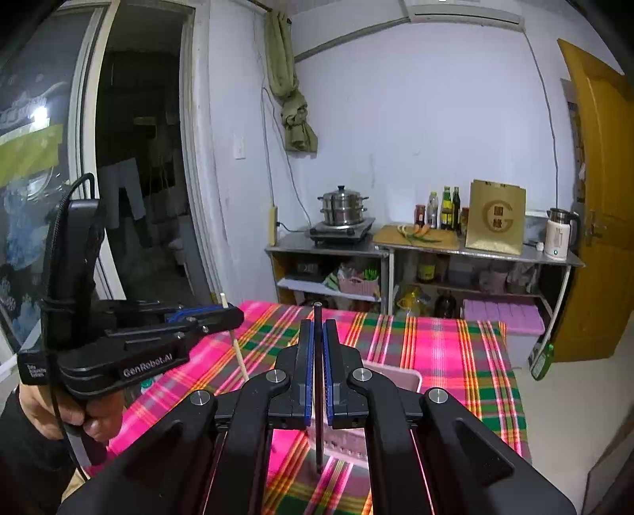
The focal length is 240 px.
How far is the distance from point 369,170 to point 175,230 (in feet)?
8.326

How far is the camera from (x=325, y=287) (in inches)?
57.35

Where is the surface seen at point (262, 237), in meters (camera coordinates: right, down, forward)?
(-0.311, -0.171, 1.425)

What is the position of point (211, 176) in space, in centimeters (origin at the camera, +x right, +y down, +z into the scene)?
(-52.8, -45.5, 109.8)

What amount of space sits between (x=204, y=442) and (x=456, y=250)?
115.6 cm

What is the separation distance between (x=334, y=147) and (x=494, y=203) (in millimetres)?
1098

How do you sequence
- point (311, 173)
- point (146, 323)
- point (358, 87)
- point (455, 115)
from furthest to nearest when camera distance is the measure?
point (311, 173), point (358, 87), point (455, 115), point (146, 323)

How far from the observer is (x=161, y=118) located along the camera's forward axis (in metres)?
2.049

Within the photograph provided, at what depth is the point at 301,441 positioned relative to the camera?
0.326 meters

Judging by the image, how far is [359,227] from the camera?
4.262 feet

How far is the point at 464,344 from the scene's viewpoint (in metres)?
0.479

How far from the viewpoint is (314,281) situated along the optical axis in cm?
151.8

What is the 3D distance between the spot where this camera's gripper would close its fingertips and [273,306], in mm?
645

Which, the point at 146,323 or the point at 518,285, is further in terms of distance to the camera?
the point at 518,285

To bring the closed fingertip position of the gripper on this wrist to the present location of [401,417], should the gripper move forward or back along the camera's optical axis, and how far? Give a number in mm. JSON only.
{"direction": "back", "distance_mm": 73}

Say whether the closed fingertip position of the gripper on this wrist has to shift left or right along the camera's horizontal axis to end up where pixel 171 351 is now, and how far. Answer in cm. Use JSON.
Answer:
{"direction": "left", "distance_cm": 8.3}

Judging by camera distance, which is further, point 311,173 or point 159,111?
point 159,111

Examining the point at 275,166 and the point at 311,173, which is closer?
the point at 275,166

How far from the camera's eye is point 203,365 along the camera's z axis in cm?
51.8

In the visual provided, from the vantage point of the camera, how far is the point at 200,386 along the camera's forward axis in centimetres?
45.2

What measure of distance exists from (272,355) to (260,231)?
0.973 m

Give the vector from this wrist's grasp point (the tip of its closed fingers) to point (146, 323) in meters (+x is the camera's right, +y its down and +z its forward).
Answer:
(-0.135, 0.009, 0.027)

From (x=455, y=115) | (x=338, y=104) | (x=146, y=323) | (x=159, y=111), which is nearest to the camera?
(x=146, y=323)

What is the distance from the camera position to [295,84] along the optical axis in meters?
1.278

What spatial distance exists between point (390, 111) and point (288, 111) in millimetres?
670

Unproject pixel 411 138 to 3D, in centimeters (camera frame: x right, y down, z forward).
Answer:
(59.6, -78.4, 127.6)

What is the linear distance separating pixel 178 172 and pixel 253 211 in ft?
6.035
